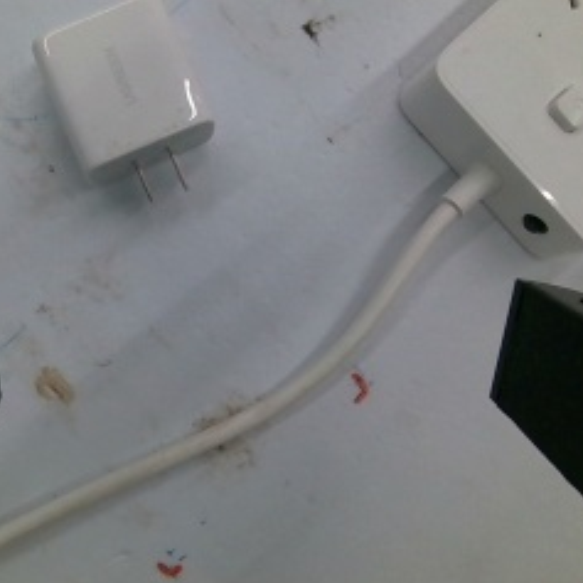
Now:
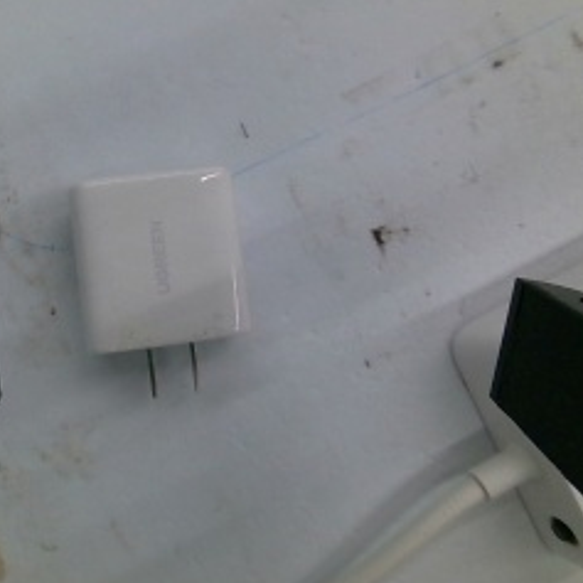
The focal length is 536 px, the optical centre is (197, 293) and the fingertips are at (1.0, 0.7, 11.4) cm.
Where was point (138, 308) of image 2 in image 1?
[114, 122]
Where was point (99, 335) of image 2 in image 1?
[89, 154]
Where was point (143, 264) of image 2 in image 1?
[109, 86]
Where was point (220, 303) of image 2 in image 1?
[178, 100]
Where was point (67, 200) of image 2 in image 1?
[38, 74]
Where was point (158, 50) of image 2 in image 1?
out of view
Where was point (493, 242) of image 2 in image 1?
[413, 6]
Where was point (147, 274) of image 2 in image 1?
[113, 92]
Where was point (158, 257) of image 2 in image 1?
[119, 77]
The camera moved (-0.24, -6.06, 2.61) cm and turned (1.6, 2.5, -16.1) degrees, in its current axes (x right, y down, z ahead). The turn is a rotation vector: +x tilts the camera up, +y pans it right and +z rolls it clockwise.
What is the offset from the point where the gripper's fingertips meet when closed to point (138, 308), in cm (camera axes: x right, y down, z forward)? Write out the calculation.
Same point in image 1: (114, 122)
Lens distortion: small
Corrected for the turn = (114, 122) rotated by (-1.6, -2.5, 16.1) degrees = (140, 118)
Shift in y = 118 - 308 = -190 px
Pixels from centre = 118 - 293 = -175 px
Depth = (focal length * move down - pixels from centre * move ahead) / shift = (536 * (-6.06) - (-175) * 2.61) / (-190) = (-3248.16 - (-456.75)) / (-190) = -2791.41 / (-190) = 14.7 cm
Right of the camera = (x - centre x) * depth / focal length = (138 - 197) * 14.7 / 536 = -1.6 cm
Down from the camera = (y - centre y) * depth / focal length = (308 - 293) * 14.7 / 536 = 0.4 cm
From the fingertips = (right, down, depth) - fingertips = (-1.6, 0.4, 14.7) - (1.0, 0.7, 11.4) = (-2.6, -0.3, 3.3) cm
Between the fingers? no
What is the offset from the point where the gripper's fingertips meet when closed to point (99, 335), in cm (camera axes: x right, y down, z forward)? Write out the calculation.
Same point in image 1: (89, 154)
Lens distortion: small
Corrected for the turn = (89, 154) rotated by (-1.6, -2.5, 16.1) degrees = (107, 141)
Shift in y = 141 - 335 = -194 px
Pixels from centre = 141 - 293 = -152 px
Depth = (focal length * move down - pixels from centre * move ahead) / shift = (536 * (-6.06) - (-152) * 2.61) / (-194) = (-3248.16 - (-396.72)) / (-194) = -2851.44 / (-194) = 14.7 cm
Right of the camera = (x - centre x) * depth / focal length = (99 - 197) * 14.7 / 536 = -2.7 cm
Down from the camera = (y - centre y) * depth / focal length = (335 - 293) * 14.7 / 536 = 1.2 cm
From the fingertips = (right, down, depth) - fingertips = (-2.7, 1.2, 14.7) - (1.0, 0.7, 11.4) = (-3.7, 0.5, 3.3) cm
Between the fingers? no
